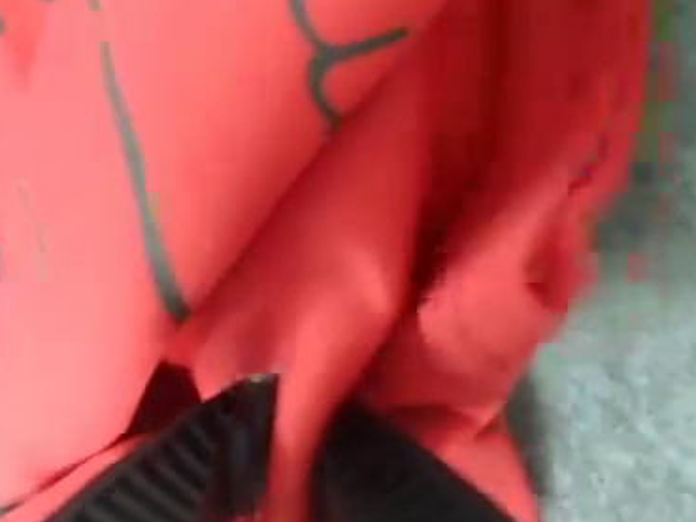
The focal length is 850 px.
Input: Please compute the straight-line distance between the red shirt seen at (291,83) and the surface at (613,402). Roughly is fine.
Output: 0.08 m
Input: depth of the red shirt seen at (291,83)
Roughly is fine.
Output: 0.09 m
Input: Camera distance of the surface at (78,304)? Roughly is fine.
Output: 0.12 m
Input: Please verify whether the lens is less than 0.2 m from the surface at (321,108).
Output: yep
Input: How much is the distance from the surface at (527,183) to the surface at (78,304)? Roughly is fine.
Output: 0.06 m
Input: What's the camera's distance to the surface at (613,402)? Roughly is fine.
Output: 0.14 m
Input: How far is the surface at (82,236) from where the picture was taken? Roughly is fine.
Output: 0.11 m
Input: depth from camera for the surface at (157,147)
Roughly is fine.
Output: 0.10 m
